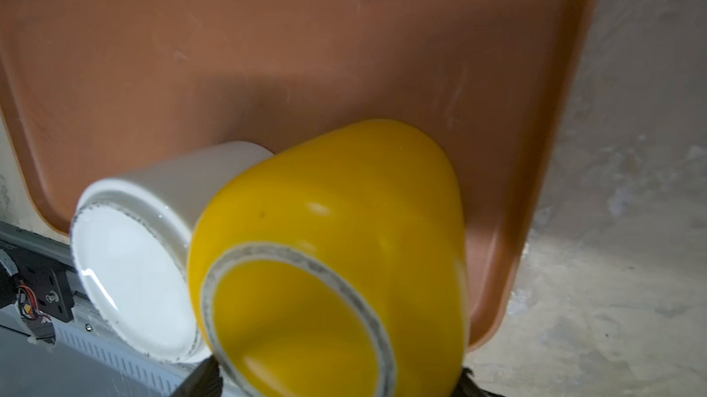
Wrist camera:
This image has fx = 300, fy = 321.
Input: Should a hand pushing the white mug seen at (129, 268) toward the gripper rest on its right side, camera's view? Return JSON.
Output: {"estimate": "no"}
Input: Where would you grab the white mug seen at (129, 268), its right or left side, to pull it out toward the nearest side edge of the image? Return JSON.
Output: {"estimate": "left"}
